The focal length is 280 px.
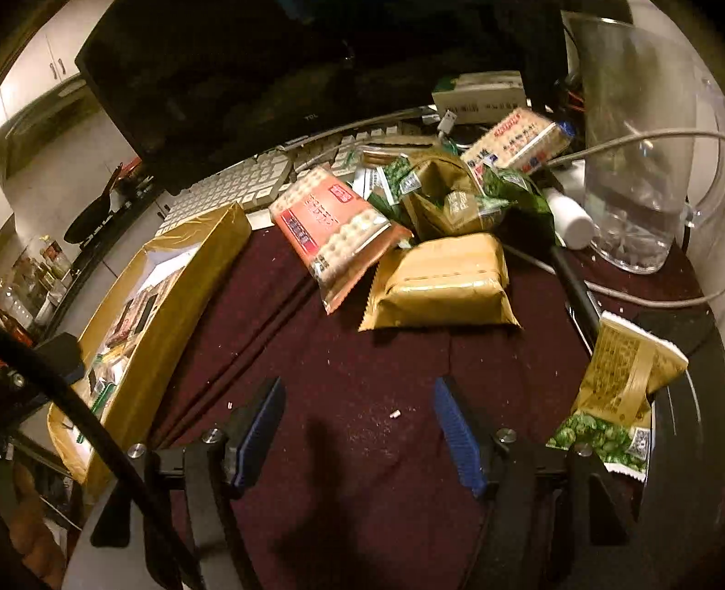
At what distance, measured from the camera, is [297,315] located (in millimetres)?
183

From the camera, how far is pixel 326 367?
149 mm

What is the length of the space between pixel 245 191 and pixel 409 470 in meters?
0.348

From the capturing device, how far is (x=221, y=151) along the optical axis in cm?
37.6

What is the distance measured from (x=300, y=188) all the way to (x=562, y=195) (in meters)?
0.195

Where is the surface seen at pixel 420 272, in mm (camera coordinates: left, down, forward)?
(-29, -11, 139)

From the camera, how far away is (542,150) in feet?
0.454

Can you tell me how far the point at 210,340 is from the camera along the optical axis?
19.7cm

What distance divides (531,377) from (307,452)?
11.1cm

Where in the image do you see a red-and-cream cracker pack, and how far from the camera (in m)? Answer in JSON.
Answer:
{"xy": [337, 225], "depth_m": 0.170}

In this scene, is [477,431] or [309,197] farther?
[309,197]

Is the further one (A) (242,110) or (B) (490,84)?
(A) (242,110)

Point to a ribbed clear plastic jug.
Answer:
[639,185]

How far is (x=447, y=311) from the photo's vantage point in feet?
0.425

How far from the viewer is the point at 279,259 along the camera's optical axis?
23.5cm

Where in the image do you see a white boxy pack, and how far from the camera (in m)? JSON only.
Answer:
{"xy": [518, 140], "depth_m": 0.148}

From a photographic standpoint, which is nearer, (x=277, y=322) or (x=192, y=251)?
(x=277, y=322)

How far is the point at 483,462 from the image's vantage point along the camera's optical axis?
62mm

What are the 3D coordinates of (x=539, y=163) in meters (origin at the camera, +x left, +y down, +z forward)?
(-0.116, -0.088, 0.145)

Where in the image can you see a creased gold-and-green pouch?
(623,390)

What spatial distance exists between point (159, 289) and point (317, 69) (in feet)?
1.045
